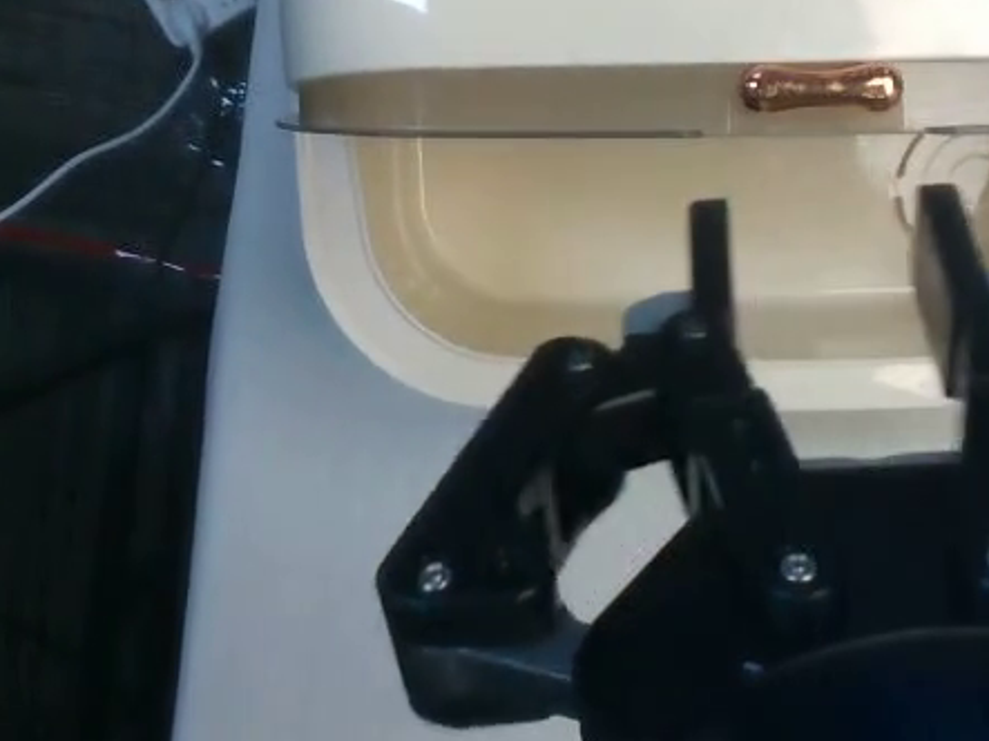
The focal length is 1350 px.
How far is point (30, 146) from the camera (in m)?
1.456
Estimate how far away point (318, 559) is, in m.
0.688
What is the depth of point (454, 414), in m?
0.667
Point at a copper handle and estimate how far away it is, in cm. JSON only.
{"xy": [822, 85], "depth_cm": 36.3}
